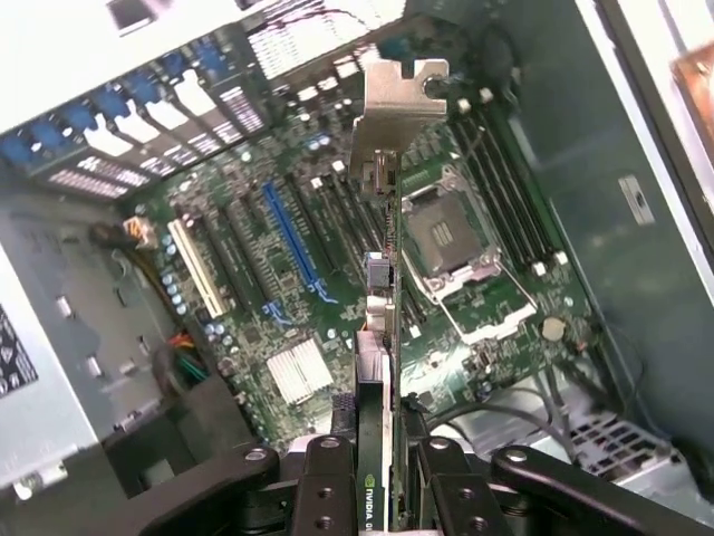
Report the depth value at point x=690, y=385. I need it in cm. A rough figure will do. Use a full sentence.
The depth of point x=690, y=385 is 29 cm.
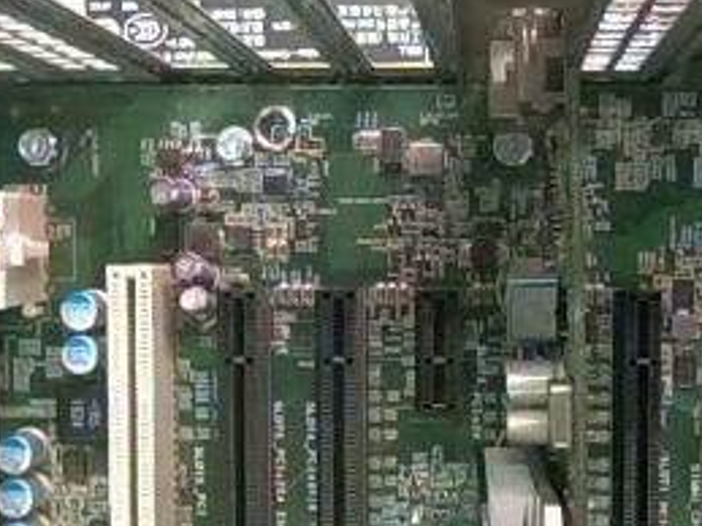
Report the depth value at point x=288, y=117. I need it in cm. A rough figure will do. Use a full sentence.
The depth of point x=288, y=117 is 23 cm.
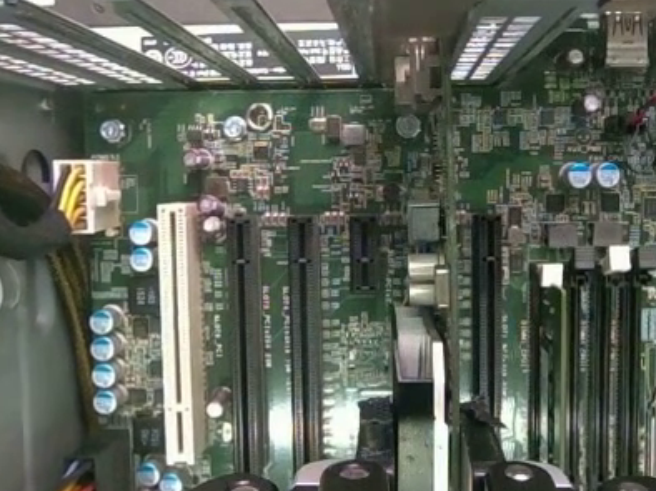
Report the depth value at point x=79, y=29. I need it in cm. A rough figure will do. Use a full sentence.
The depth of point x=79, y=29 is 14 cm.
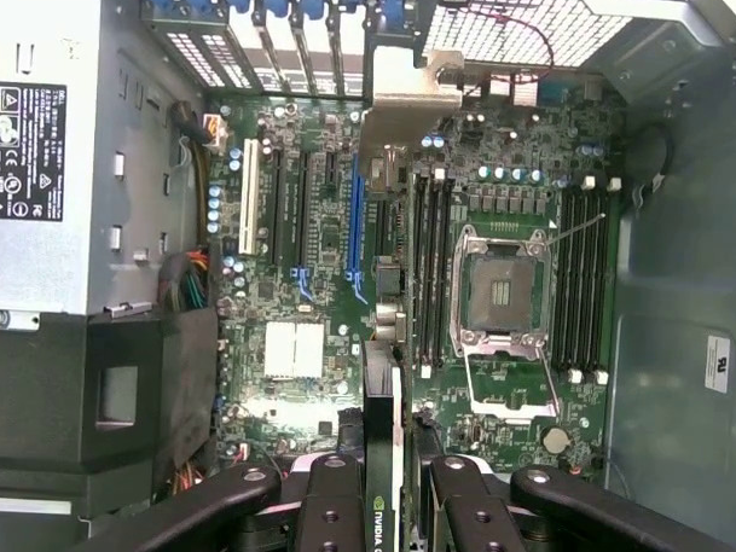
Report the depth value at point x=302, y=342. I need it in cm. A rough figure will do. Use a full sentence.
The depth of point x=302, y=342 is 36 cm.
